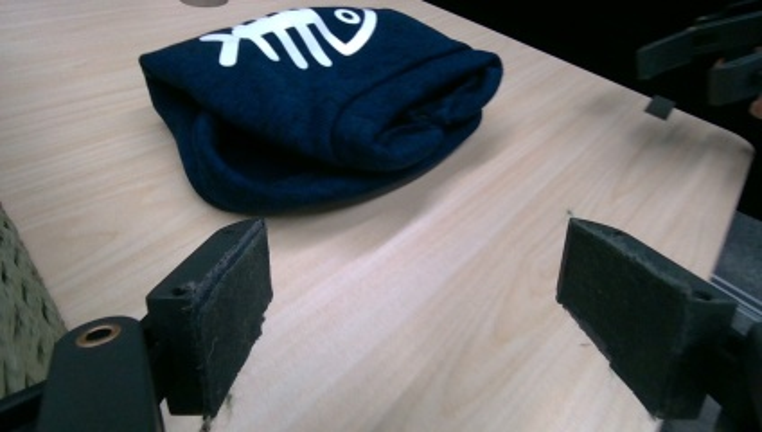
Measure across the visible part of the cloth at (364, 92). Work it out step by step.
Real size ≈ 21.7 cm
Edge pixels: (179, 147), (493, 54)
Apparent size = sqrt((493 - 179)^2 + (147 - 54)^2) = 327 px
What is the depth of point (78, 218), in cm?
19.8
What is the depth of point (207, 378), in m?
0.065
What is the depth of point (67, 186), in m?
0.212
